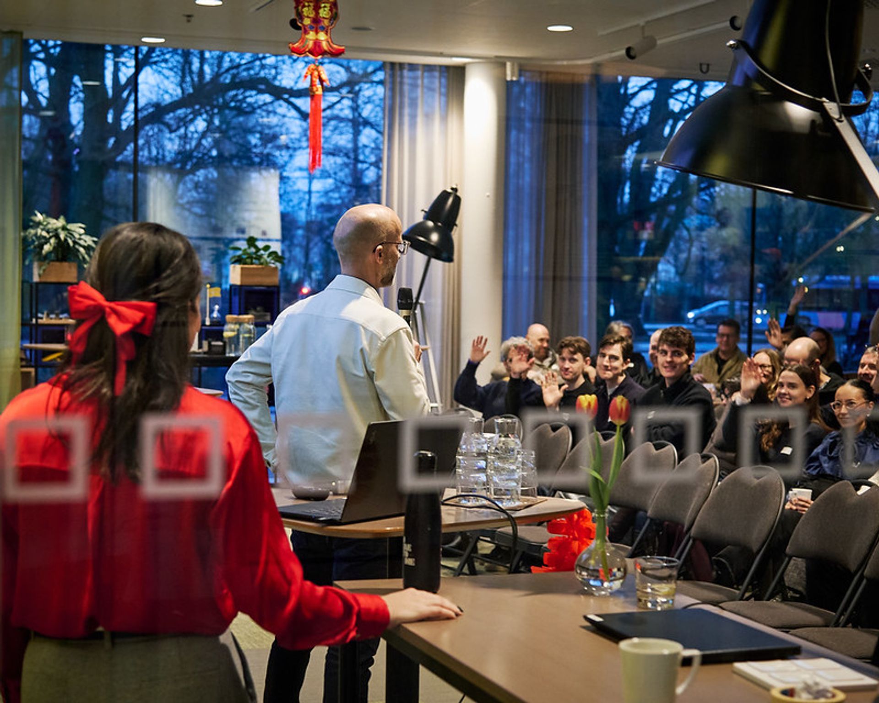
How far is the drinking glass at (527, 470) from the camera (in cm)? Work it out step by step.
Opposite edges: (527, 449), (529, 496)
Actual size ≈ 15.0 cm
Apparent size = √((529 − 527)² + (496 − 449)²) = 47 px
Focal length ≈ 1120 px
Depth = focal length × actual size / apparent size = 1120 × 15.0 / 47 = 357.4 cm
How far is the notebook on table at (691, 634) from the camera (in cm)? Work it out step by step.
Opposite edges: (601, 613), (783, 659)
Actual size ≈ 31.4 cm
Apparent size = √((783 − 601)² + (659 − 613)²) = 188 px
Depth = focal length × actual size / apparent size = 1120 × 31.4 / 188 = 187.1 cm
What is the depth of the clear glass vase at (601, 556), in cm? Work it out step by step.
Opposite edges: (606, 513), (579, 581)
Actual size ≈ 14.5 cm
Apparent size = √((606 − 579)² + (581 − 513)²) = 73 px
Depth = focal length × actual size / apparent size = 1120 × 14.5 / 73 = 222.5 cm
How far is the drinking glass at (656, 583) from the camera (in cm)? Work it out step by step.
Opposite edges: (656, 556), (656, 610)
Actual size ≈ 10.2 cm
Apparent size = 610 − 556 = 54 px
Depth = focal length × actual size / apparent size = 1120 × 10.2 / 54 = 211.6 cm
